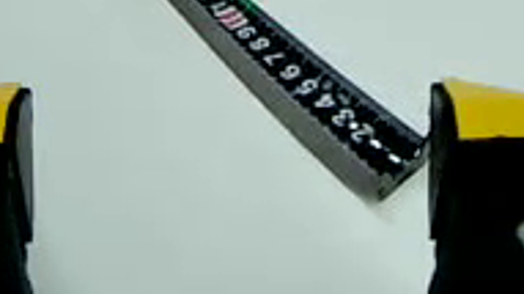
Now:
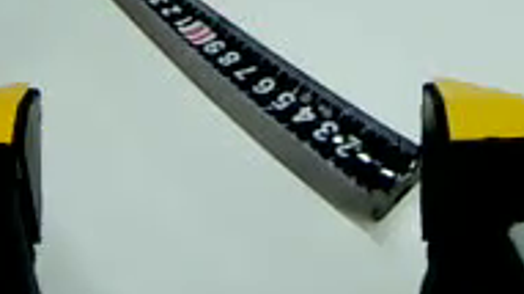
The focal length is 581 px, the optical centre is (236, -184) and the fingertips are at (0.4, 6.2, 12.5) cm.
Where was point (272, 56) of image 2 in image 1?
[299, 44]
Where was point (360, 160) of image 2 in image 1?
[372, 146]
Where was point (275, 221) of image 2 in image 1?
[293, 194]
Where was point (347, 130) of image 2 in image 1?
[361, 118]
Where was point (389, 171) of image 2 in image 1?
[397, 157]
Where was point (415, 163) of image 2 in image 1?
[421, 152]
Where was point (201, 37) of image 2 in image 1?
[234, 21]
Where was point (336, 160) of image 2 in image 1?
[350, 144]
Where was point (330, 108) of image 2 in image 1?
[348, 97]
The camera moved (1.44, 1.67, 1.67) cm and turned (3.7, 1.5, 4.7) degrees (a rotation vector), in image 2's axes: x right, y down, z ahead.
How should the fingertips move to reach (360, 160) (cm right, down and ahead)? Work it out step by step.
Match in image 1: (372, 146)
Lens distortion: too large to triangulate
Depth by eye ≈ 14.8 cm
Right of the camera ≈ 3.7 cm
Down from the camera ≈ 10.2 cm
Offset = (right, down, depth) − fingertips = (3.7, 10.2, 14.8) − (0.4, 6.2, 12.5) = (3.3, 4.0, 2.3) cm
Would the fingertips close on that exact spot? no
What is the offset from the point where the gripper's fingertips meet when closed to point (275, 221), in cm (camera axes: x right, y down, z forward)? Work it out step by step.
Match in image 1: (293, 194)
Lens distortion: too large to triangulate
Depth by eye ≈ 14.6 cm
Right of the camera ≈ 1.2 cm
Down from the camera ≈ 12.4 cm
Offset = (right, down, depth) − fingertips = (1.2, 12.4, 14.6) − (0.4, 6.2, 12.5) = (0.8, 6.2, 2.1) cm
Would the fingertips close on that exact spot? no
